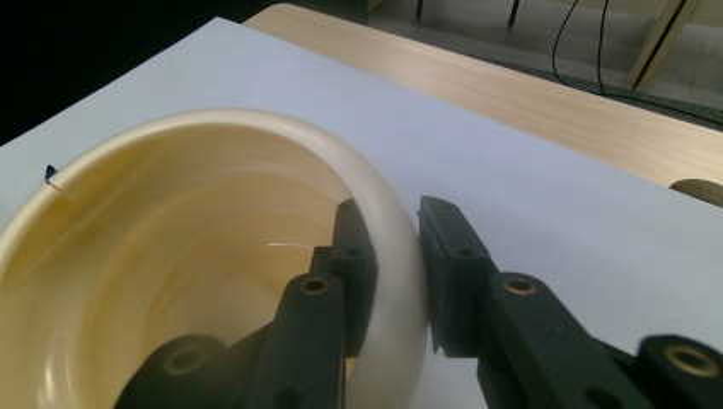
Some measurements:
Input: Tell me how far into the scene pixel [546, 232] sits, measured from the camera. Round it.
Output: I'd estimate 24 centimeters.
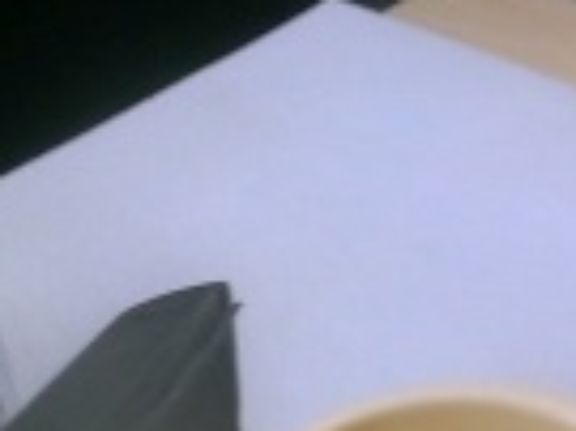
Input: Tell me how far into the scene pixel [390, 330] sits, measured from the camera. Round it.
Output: I'd estimate 32 centimeters.
